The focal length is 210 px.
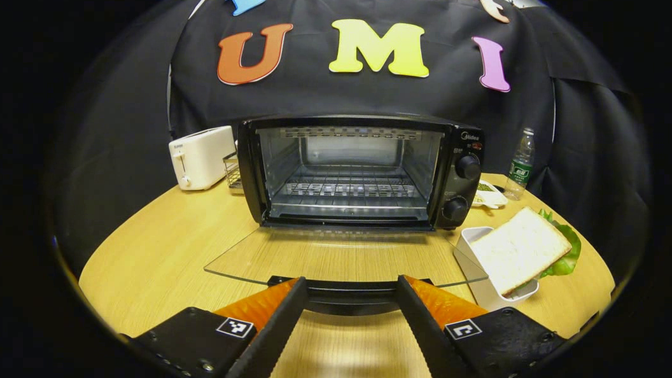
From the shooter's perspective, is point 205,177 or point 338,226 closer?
point 338,226

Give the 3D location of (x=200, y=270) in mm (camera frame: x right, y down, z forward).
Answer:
(-210, 135, 233)

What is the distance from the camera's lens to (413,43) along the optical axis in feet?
1.672

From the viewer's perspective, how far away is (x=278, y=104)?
64.1cm

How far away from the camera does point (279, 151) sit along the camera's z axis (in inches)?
13.92

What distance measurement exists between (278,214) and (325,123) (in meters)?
0.184

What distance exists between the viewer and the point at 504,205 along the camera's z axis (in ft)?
1.207

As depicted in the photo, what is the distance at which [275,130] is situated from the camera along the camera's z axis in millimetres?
244

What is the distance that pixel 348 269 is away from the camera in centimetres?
25.1

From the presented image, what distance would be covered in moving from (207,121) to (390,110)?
2.336 feet

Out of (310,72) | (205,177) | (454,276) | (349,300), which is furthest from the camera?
(310,72)

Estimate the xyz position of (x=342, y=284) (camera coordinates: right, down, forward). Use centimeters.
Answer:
(0.3, 8.5, 14.4)

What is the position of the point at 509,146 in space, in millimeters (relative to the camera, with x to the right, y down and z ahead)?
(721, -212, 605)

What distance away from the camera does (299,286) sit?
12.7 cm

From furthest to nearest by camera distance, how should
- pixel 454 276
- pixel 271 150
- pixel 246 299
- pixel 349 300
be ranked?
1. pixel 271 150
2. pixel 454 276
3. pixel 349 300
4. pixel 246 299

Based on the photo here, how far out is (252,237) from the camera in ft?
1.048

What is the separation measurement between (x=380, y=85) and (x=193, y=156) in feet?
2.026

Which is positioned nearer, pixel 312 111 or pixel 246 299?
pixel 246 299

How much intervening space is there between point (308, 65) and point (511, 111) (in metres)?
0.820

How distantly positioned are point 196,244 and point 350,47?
2.540 feet

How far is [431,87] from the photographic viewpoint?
56.5 cm

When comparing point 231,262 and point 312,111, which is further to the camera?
point 312,111

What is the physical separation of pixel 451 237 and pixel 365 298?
0.234 metres
